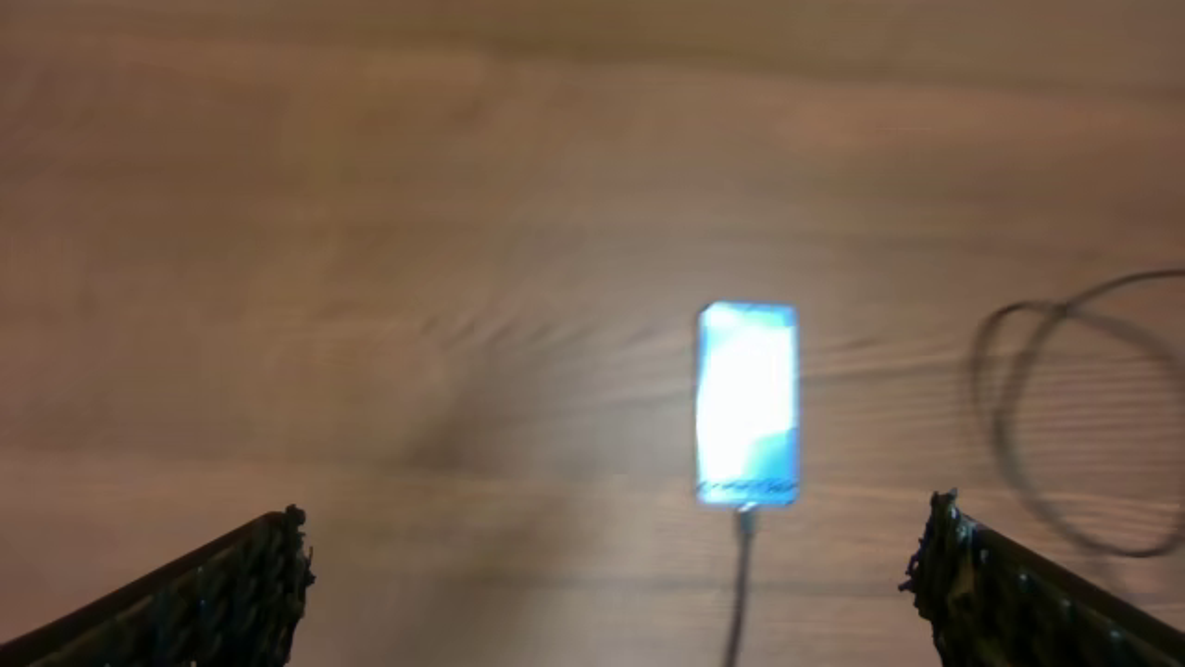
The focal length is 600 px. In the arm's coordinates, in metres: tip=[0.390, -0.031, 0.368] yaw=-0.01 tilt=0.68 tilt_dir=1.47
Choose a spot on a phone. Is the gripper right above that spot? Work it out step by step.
Phone: at (747, 382)
Going straight down, the gripper lands at: (555, 485)
Gap right in the image: about 0.149 m
Gap up in the image: about 0.081 m
Image right, in the arm's axes = (cos(yaw), sin(yaw)) = (cos(-0.01), sin(-0.01)) = (1.000, -0.010)
Image up, in the arm's axes = (-sin(yaw), cos(yaw)) = (0.010, 1.000)
Move = gap right * image right + gap up * image up = 0.149 * (1.000, -0.010) + 0.081 * (0.010, 1.000) = (0.150, 0.080) m
Target = tip + move = (0.390, -0.031) + (0.150, 0.080) = (0.540, 0.049) m
Distance to move = sqrt(0.150^2 + 0.080^2) = 0.170 m
Lined up (within 0.02 m)? 0.170 >= 0.02, so no
